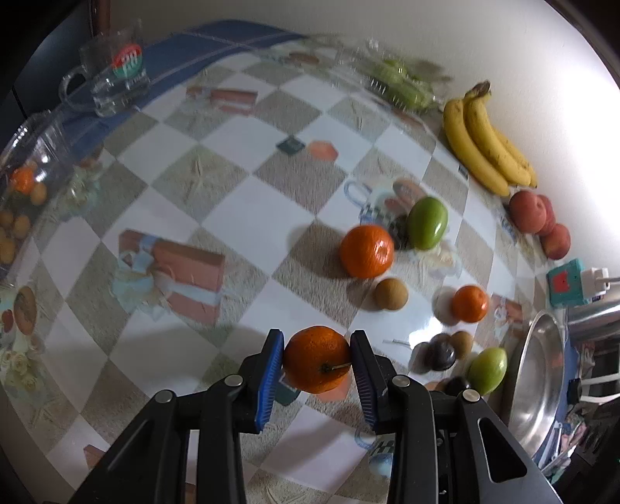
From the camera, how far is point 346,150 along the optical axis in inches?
8.58

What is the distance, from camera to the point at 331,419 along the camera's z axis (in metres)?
0.15

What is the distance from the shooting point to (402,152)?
0.24m

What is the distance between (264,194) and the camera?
0.594ft

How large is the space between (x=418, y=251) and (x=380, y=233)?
0.235 ft

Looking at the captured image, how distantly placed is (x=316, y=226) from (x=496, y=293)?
230mm

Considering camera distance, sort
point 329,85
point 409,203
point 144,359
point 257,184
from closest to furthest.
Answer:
point 144,359
point 257,184
point 409,203
point 329,85

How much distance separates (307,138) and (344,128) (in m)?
0.05

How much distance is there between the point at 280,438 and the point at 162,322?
112 millimetres

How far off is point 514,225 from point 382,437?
0.37m

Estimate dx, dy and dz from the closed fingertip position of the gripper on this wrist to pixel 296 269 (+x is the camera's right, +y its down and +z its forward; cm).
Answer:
(-1.2, -3.7, 4.1)

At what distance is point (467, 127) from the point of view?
0.25 meters

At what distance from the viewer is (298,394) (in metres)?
0.15

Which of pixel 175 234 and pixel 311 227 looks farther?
pixel 311 227

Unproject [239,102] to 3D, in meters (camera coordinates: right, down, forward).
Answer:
(-0.081, -0.186, 0.203)

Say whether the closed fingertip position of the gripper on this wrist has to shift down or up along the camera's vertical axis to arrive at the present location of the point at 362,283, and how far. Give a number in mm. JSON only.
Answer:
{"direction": "up", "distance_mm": 26}

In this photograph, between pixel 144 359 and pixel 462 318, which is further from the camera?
pixel 462 318

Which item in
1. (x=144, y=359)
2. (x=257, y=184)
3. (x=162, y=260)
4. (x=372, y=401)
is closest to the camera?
(x=372, y=401)

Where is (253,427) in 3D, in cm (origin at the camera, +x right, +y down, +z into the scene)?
(-1.9, 4.9, 6.2)

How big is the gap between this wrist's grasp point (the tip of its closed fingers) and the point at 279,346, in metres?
0.03

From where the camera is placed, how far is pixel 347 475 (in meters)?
0.14

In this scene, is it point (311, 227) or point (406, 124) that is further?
point (406, 124)

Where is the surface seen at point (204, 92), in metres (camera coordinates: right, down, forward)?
(-0.129, -0.211, 0.197)

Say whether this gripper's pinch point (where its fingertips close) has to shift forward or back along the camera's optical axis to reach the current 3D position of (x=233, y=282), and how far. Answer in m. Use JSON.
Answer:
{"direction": "forward", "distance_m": 0.026}

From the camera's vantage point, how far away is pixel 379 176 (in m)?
0.22

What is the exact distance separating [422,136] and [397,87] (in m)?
0.09

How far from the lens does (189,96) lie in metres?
0.19
